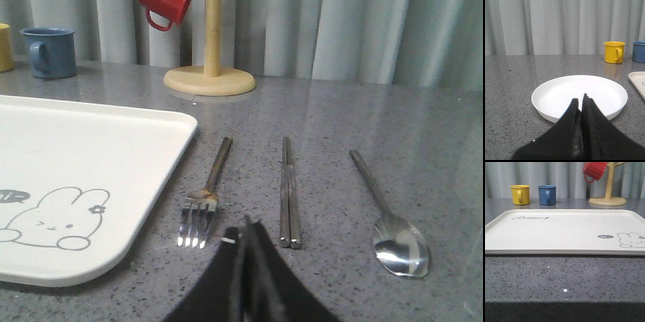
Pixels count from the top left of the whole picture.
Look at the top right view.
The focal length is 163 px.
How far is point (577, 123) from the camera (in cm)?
9.2
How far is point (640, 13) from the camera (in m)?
0.70
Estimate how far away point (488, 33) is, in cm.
70.3
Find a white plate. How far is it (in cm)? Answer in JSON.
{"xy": [553, 96], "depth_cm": 34.8}
